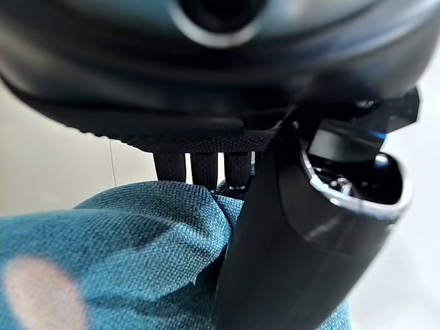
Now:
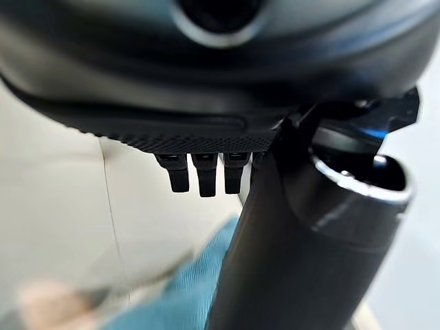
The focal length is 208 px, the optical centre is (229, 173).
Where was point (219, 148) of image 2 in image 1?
on the gripper
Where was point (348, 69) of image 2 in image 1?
on the gripper
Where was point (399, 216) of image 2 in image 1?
on the gripper
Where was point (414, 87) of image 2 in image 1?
on the gripper
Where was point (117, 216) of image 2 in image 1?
hidden
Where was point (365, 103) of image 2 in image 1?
on the gripper
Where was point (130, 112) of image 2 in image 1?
on the gripper
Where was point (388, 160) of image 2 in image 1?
on the gripper
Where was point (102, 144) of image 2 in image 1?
hidden
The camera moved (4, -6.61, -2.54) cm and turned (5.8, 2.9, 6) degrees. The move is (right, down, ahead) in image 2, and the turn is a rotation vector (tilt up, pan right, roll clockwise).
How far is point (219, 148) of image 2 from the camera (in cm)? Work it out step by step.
Match in image 1: it moves with the camera, so can't triangulate
Depth by eye ≈ 8.2 cm
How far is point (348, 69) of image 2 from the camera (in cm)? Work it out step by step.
Match in image 1: it moves with the camera, so can't triangulate
Depth by eye ≈ 4.9 cm
